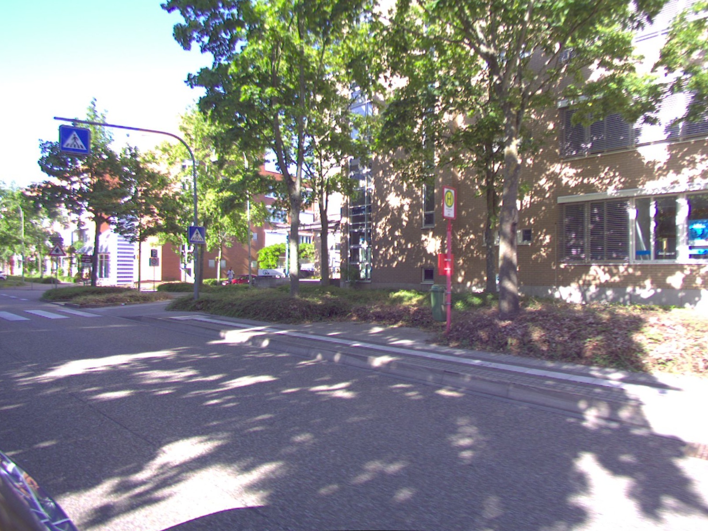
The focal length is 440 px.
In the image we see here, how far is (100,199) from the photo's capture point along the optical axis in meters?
23.8

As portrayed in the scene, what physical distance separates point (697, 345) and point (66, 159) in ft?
90.9

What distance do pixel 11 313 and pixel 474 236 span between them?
695 inches

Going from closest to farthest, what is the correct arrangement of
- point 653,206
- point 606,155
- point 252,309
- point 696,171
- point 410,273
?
point 252,309
point 696,171
point 606,155
point 653,206
point 410,273

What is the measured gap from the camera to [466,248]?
19.9 m

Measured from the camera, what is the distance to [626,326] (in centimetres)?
666

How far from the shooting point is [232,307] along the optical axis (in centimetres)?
1366

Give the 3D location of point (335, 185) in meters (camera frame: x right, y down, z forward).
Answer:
(-0.91, -3.97, 22.65)

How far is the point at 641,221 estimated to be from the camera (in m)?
16.3

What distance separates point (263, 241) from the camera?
202 ft

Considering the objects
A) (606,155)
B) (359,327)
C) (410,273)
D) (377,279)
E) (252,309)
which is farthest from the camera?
(377,279)

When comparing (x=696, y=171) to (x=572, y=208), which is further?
(x=572, y=208)

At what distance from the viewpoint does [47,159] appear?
25.2m

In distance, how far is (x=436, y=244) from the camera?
20471 millimetres

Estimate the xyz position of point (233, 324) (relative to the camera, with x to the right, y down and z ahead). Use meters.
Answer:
(-3.02, 1.43, 11.26)

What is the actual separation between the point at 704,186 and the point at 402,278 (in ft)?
40.8

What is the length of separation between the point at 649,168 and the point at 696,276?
12.7 feet

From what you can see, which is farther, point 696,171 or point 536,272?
point 536,272

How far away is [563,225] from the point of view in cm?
1697

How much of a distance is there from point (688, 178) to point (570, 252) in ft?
14.4

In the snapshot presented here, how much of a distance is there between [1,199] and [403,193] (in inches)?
1806

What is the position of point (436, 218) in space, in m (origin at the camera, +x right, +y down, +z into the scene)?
(3.87, -2.16, 20.52)

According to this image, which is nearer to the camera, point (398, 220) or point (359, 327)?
point (359, 327)
